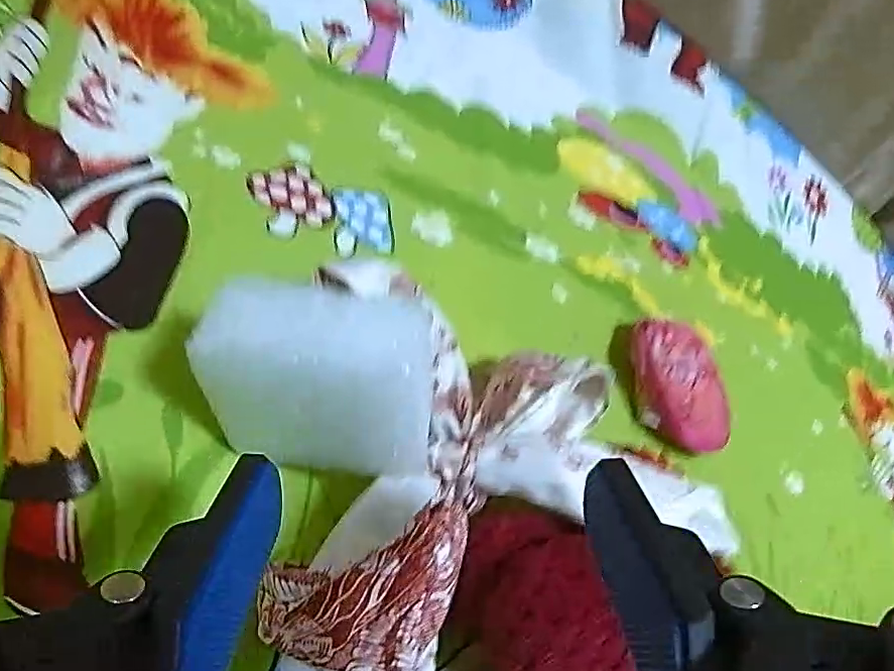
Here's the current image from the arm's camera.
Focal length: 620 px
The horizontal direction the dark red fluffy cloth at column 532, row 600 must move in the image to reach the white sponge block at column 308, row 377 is left.
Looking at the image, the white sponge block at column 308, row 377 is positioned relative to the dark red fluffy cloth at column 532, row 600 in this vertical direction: up.
